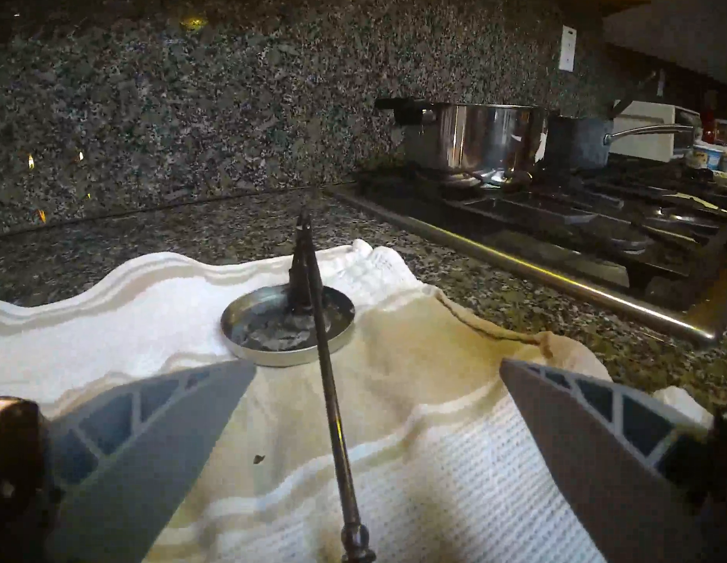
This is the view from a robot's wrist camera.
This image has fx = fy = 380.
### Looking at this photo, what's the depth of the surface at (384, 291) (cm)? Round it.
28 cm

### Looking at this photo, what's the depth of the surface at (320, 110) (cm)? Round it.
58 cm

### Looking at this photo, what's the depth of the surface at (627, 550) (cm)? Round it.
6 cm

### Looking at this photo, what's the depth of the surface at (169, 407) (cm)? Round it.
8 cm

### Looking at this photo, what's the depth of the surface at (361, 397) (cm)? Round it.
18 cm

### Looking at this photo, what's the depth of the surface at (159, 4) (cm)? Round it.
41 cm

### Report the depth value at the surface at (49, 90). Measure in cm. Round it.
38 cm

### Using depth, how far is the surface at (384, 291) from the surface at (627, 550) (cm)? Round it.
22 cm

